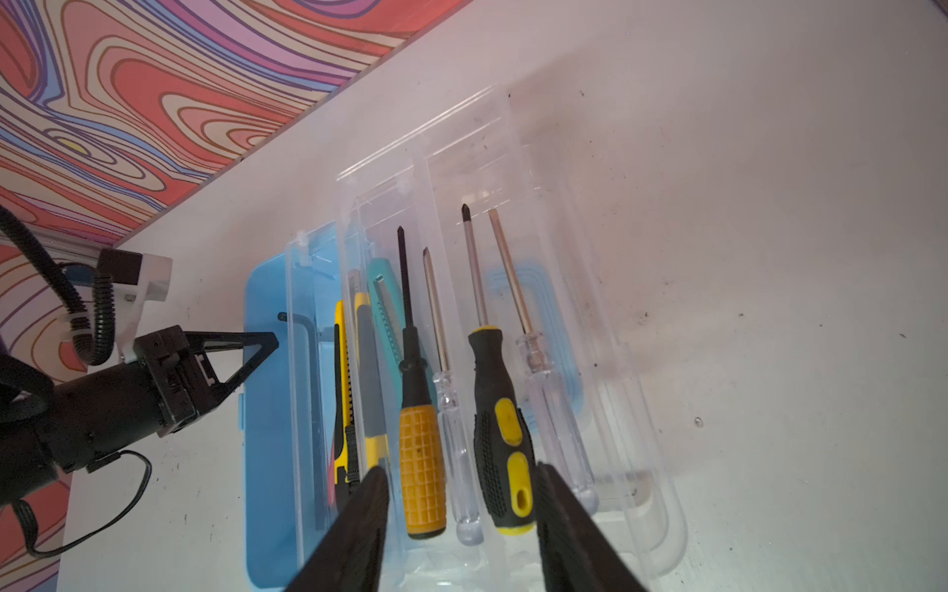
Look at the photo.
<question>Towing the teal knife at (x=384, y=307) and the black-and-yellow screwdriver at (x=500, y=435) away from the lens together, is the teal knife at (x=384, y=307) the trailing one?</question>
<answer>No.</answer>
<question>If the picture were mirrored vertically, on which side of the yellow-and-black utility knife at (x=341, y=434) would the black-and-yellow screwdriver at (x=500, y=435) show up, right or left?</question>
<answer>Right.</answer>
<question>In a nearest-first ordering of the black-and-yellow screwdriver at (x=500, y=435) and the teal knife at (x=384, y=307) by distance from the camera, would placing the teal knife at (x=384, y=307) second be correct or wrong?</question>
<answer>Correct.</answer>
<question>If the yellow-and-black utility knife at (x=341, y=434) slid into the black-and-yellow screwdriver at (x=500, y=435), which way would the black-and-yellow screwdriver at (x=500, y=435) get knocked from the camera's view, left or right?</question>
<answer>Right.</answer>
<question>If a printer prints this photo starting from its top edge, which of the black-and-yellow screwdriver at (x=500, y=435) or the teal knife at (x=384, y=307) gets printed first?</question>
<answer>The teal knife.</answer>
